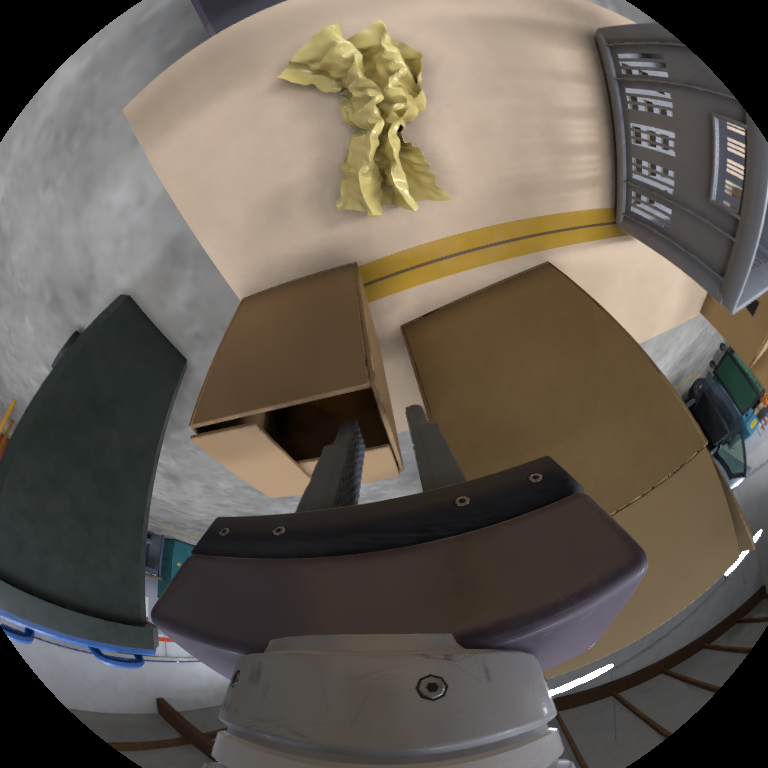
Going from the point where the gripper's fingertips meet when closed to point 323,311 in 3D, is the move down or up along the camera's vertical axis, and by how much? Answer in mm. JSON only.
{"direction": "up", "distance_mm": 92}

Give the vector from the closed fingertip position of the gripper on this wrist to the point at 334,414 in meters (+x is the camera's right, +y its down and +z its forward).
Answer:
(-0.059, 0.006, 0.133)

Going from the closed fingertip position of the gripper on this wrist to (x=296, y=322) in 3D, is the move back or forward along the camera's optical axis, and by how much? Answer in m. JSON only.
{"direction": "forward", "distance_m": 0.036}

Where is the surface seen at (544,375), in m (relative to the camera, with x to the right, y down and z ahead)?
(0.147, -0.008, 0.221)

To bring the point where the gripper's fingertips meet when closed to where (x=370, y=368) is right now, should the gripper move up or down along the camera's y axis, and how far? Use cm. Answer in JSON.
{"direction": "up", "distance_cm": 4.0}

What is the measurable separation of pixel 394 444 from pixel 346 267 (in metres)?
0.191

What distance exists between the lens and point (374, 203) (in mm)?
198

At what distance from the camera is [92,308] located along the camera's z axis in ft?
1.934

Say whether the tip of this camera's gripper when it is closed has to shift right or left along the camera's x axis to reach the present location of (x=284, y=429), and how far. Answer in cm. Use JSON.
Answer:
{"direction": "left", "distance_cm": 12.2}

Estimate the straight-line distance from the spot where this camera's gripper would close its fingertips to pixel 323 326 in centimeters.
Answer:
9.2

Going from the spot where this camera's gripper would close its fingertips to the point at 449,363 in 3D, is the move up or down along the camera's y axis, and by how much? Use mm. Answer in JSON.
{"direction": "up", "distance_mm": 52}

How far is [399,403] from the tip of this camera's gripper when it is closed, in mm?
297

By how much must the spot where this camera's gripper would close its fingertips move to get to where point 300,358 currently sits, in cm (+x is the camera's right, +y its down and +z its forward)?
(-5.9, -4.8, 0.3)

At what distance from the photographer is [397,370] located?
1.371 feet

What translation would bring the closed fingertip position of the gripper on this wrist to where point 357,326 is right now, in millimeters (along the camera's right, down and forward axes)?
(-20, -73, 14)

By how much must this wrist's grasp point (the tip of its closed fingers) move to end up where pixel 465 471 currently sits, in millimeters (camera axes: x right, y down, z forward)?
(66, 41, 26)

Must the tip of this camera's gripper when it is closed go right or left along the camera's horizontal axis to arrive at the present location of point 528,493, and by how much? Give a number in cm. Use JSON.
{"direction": "right", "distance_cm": 3.5}

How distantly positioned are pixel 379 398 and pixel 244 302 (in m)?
0.217

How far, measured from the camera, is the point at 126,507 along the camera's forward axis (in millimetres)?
431

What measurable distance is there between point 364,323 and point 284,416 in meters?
0.191
